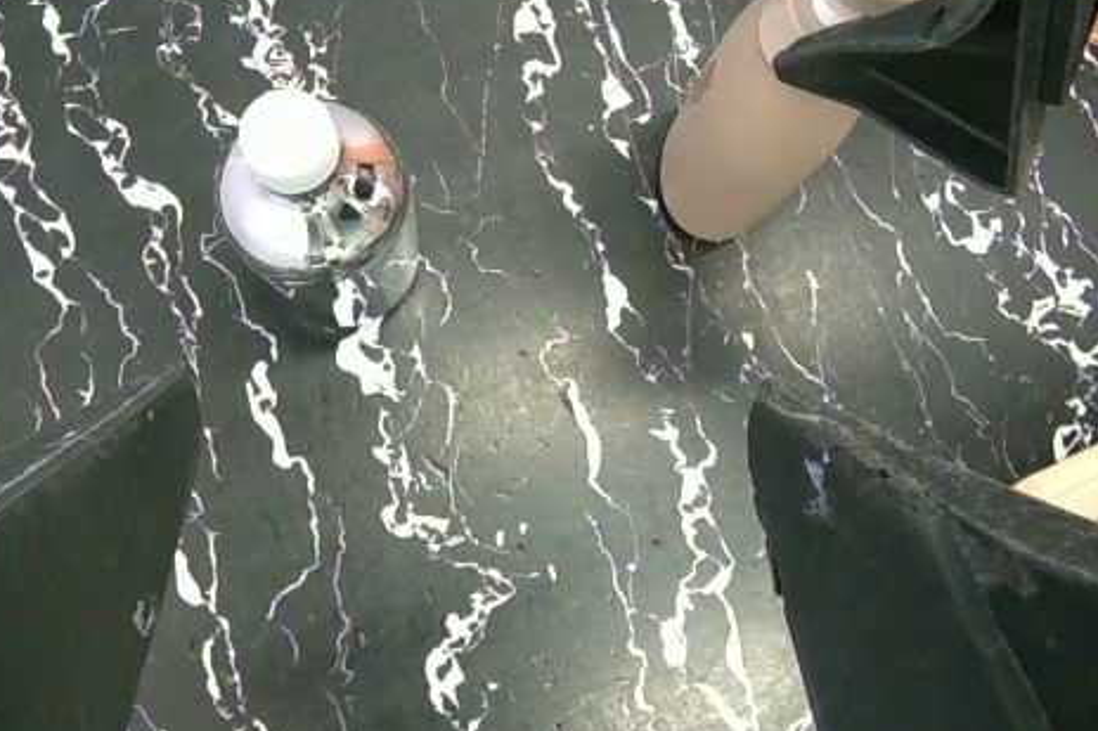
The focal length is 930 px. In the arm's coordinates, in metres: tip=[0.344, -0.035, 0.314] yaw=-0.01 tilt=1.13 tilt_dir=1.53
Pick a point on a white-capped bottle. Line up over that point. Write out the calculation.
White-capped bottle: pixel (315, 192)
Where the gripper would land: (446, 477)
Gap right in the picture ≈ -0.048 m
Gap up in the picture ≈ 0.090 m
Picture right, in the arm's axes = (cos(yaw), sin(yaw)) = (cos(-0.01), sin(-0.01)) = (1.000, -0.010)
Picture up, in the arm's axes = (-sin(yaw), cos(yaw)) = (0.010, 1.000)
Move = gap right × picture right + gap up × picture up = -0.048 × (1.000, -0.010) + 0.090 × (0.010, 1.000) = (-0.047, 0.090) m
Target = tip + move = (0.344, -0.035) + (-0.047, 0.090) = (0.297, 0.055) m
Length of the move = √((-0.047)² + 0.090²) = 0.102 m
Lined up before moving (within 0.02 m)? 0.102 ≥ 0.02, so no
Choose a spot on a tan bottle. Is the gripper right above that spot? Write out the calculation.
Tan bottle: pixel (751, 133)
Where the gripper would land: (446, 477)
Gap right in the picture ≈ 0.116 m
Gap up in the picture ≈ 0.126 m
Picture right, in the arm's axes = (cos(yaw), sin(yaw)) = (cos(-0.01), sin(-0.01)) = (1.000, -0.010)
Picture up, in the arm's axes = (-sin(yaw), cos(yaw)) = (0.010, 1.000)
Move = gap right × picture right + gap up × picture up = 0.116 × (1.000, -0.010) + 0.126 × (0.010, 1.000) = (0.117, 0.125) m
Target = tip + move = (0.344, -0.035) + (0.117, 0.125) = (0.461, 0.090) m
Length of the move = √(0.117² + 0.125²) = 0.171 m
Lined up (within 0.02 m)? 0.171 ≥ 0.02, so no
